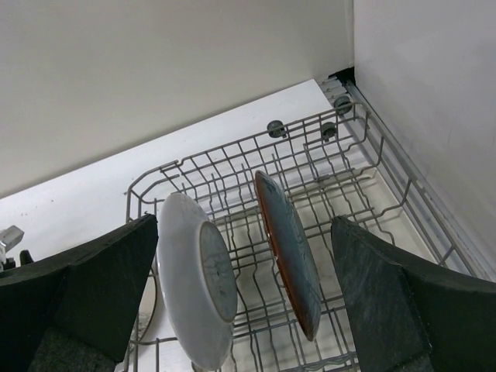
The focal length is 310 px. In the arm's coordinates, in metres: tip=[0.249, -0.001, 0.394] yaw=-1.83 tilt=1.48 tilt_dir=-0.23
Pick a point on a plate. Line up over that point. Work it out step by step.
Plate: at (283, 225)
Where the gripper would land: (297, 302)
Offset right in the picture ≈ -0.006 m
Offset up in the picture ≈ 0.071 m
Picture right, in the arm's axes = (cos(yaw), sin(yaw)) = (cos(-1.83), sin(-1.83)) = (-0.256, -0.967)
Picture up, in the arm's axes = (-sin(yaw), cos(yaw)) = (0.967, -0.256)
Move = offset right * picture right + offset up * picture up = -0.006 * (-0.256, -0.967) + 0.071 * (0.967, -0.256) = (0.070, -0.012) m
Target = tip + move = (0.249, -0.001) + (0.070, -0.012) = (0.319, -0.013) m
Distance to move = sqrt(0.070^2 + (-0.012)^2) = 0.071 m
Lined up already (within 0.02 m)? 0.071 >= 0.02, so no
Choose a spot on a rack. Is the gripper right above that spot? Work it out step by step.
Rack: at (338, 163)
Where the gripper would land: (297, 302)
Offset right in the picture ≈ 0.068 m
Offset up in the picture ≈ 0.280 m
Picture right, in the arm's axes = (cos(yaw), sin(yaw)) = (cos(-1.83), sin(-1.83)) = (-0.256, -0.967)
Picture up, in the arm's axes = (-sin(yaw), cos(yaw)) = (0.967, -0.256)
Move = offset right * picture right + offset up * picture up = 0.068 * (-0.256, -0.967) + 0.280 * (0.967, -0.256) = (0.253, -0.137) m
Target = tip + move = (0.249, -0.001) + (0.253, -0.137) = (0.502, -0.138) m
Distance to move = sqrt(0.253^2 + (-0.137)^2) = 0.288 m
Lined up (within 0.02 m)? 0.288 >= 0.02, so no
